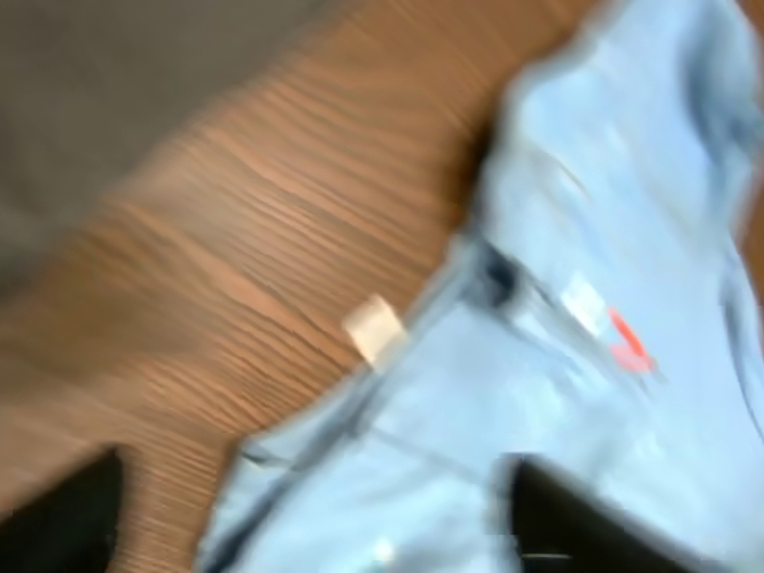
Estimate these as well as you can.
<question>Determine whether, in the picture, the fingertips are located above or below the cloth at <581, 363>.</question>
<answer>In the picture, the fingertips are below the cloth at <581, 363>.</answer>
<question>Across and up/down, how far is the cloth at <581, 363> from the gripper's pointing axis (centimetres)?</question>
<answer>It's 17.5 centimetres right and 12.5 centimetres down in the gripper's frame.</answer>
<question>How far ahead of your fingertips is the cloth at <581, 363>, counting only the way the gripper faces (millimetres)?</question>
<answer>The cloth at <581, 363>: 216 millimetres.</answer>
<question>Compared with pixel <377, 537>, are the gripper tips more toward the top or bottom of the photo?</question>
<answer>The gripper tips are nearer the top of the photo than pixel <377, 537>.</answer>
